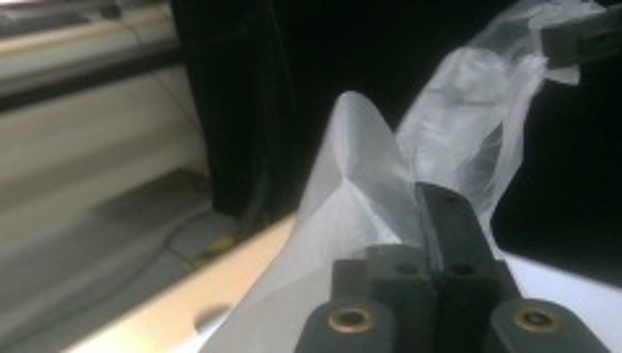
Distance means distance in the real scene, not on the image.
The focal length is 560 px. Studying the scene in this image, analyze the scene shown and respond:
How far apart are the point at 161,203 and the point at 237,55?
779 millimetres

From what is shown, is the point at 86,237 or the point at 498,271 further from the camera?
the point at 86,237

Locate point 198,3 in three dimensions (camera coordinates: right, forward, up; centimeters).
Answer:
(-29.5, 153.4, 45.5)

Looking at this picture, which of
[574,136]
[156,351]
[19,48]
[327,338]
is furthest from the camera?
[19,48]

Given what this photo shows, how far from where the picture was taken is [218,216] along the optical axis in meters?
2.126

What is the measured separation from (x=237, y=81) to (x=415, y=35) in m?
0.554

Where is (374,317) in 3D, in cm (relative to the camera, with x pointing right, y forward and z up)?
(0.8, 7.2, -1.8)

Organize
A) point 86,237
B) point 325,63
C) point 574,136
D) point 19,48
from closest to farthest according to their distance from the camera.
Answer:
1. point 574,136
2. point 19,48
3. point 325,63
4. point 86,237

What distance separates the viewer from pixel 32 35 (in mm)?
1574

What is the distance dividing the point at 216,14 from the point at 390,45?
1.576ft

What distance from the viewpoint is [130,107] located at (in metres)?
1.797

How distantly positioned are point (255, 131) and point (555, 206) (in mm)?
906

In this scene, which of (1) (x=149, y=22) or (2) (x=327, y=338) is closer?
(2) (x=327, y=338)

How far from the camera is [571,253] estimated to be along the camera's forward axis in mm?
1338

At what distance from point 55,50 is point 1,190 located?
1.287ft

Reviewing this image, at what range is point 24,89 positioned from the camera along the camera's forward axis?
1128 millimetres

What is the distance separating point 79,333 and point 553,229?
129.6 centimetres

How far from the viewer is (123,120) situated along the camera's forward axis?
178.3 centimetres

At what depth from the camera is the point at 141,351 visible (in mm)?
545

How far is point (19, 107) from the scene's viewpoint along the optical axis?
3.685ft

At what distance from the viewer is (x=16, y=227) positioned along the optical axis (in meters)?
1.578

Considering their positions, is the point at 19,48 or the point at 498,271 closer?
the point at 498,271

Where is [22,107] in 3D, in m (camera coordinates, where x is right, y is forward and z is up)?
(-0.551, 1.130, 0.131)
